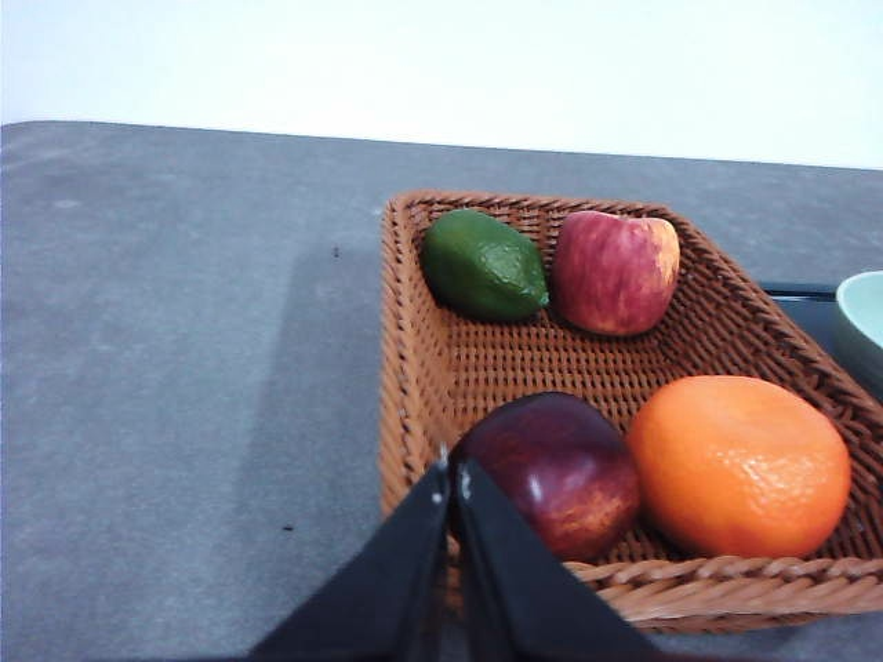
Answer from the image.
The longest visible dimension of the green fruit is 8.2 cm.
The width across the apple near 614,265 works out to 6.7 cm.
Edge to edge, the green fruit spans 5.7 cm.
